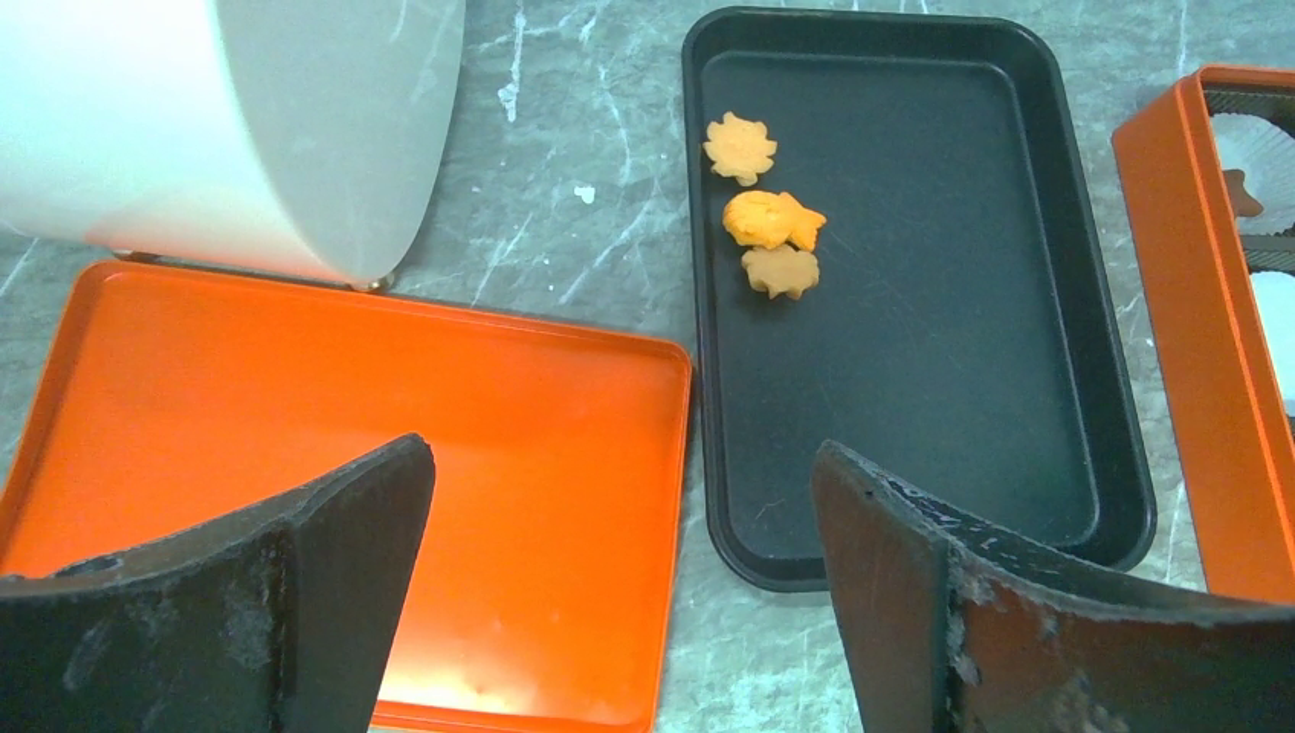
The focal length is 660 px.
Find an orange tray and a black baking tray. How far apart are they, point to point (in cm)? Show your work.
Orange tray: at (1220, 382), depth ≈ 35.4 cm
Black baking tray: at (941, 359), depth ≈ 38.1 cm
Difference in the image plane ≈ 14.2 cm
Depth difference = 38.1 - 35.4 = 2.7 cm
Distance = sqrt(difference in the image plane^2 + depth difference^2) = sqrt(14.2^2 + 2.7^2) = 14.5 cm
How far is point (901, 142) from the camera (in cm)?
41.7
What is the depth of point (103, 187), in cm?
20.0
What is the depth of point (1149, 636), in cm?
4.9
